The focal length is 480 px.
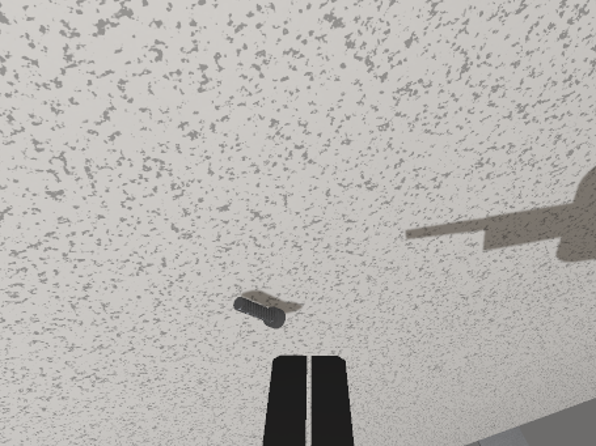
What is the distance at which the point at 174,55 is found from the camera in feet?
0.25

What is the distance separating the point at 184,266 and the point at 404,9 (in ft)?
0.25

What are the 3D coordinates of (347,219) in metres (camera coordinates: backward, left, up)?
(-0.122, -0.013, 0.001)

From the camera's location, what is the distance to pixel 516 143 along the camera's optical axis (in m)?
0.12

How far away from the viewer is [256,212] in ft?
0.36

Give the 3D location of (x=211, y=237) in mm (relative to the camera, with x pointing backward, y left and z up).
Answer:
(-114, 21, -3)

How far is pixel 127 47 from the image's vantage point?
7.4cm

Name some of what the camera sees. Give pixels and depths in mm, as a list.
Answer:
- bolt (261, 311): 139 mm

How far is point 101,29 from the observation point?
7.0 centimetres

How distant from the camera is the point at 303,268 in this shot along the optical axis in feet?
0.44

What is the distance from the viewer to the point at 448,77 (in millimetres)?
95

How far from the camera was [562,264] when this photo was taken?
0.18m

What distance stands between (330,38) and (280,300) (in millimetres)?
85
